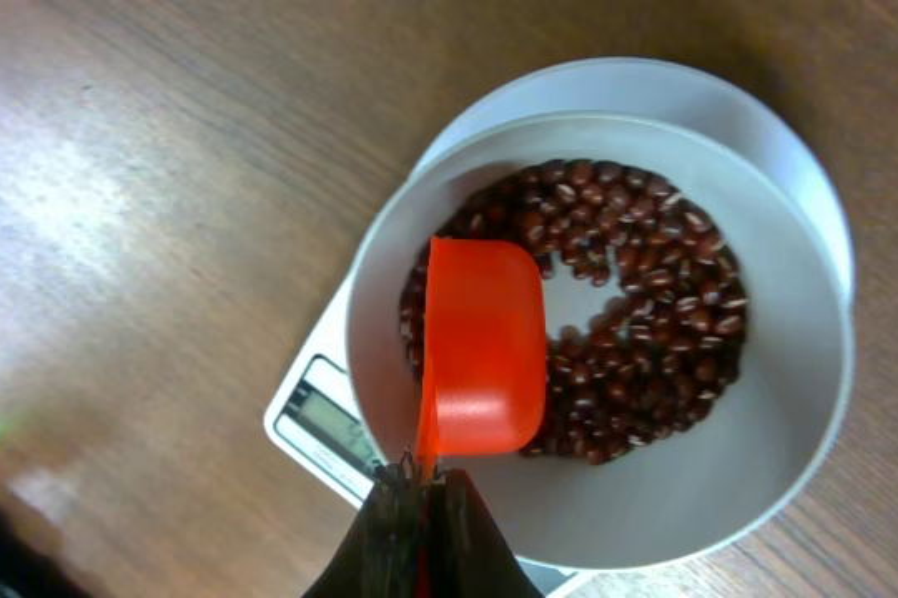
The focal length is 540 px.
### Suppose a sheet of paper hides the photo's right half. Would most of the bowl at (629, 514) be hidden?
Yes.

### Which half of the frame is the worse place to drop a tool that must not touch the part of the scale at (659, 90), right or left?
Right.

